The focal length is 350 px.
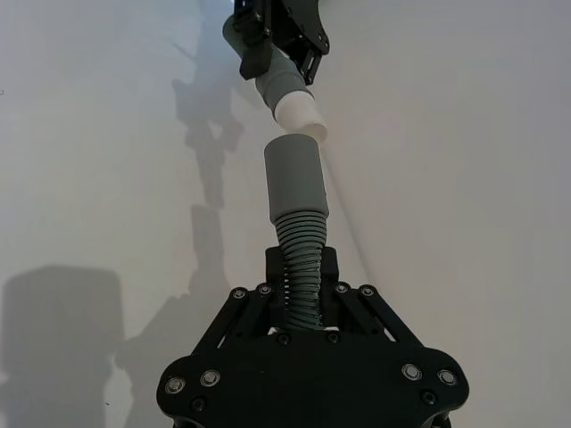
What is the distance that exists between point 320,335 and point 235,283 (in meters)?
0.153

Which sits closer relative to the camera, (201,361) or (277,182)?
(201,361)

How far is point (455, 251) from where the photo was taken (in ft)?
1.682

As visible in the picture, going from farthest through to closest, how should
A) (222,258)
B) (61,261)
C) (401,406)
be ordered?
1. (222,258)
2. (61,261)
3. (401,406)

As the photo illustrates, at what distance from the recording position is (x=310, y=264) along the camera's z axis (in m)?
0.160

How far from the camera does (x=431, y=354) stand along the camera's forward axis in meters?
0.114

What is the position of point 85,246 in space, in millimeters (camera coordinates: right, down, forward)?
(-116, 19, 200)

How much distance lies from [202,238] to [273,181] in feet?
0.373

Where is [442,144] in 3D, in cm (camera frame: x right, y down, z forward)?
(24.7, -11.1, 55.3)

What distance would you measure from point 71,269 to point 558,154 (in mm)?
546

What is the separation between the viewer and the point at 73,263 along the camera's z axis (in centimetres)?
18.8

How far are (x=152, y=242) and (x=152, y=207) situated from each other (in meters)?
0.029

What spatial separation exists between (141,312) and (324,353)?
13.2 cm

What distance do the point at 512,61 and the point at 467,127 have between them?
0.113 meters

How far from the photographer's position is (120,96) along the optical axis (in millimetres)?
280

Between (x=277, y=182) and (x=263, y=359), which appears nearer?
(x=263, y=359)

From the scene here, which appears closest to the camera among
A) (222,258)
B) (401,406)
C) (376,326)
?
(401,406)

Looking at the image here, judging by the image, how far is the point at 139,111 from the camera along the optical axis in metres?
0.287

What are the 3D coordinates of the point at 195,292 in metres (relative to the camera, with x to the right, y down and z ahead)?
(-0.062, 0.054, 0.237)

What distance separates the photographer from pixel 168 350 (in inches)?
7.97

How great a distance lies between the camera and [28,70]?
22.9cm

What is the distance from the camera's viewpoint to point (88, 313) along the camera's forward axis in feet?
0.596

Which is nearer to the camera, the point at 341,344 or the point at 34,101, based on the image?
the point at 341,344
